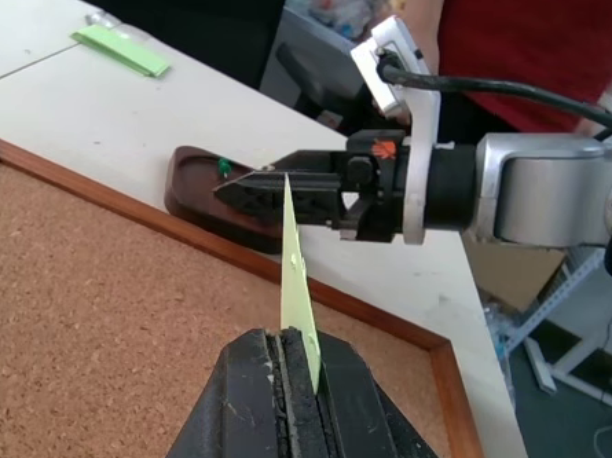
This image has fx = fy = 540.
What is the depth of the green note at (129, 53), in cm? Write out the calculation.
Actual size ≈ 8.4 cm
Endpoints: (82, 29), (164, 71)
Size in the image = √((164 − 82)² + (71 − 29)²) = 92 px
Distance from the camera = focal length × actual size / size in the image = 540 × 8.4 / 92 = 49.3 cm
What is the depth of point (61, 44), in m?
0.469
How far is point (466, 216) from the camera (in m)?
0.291
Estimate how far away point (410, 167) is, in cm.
28.4
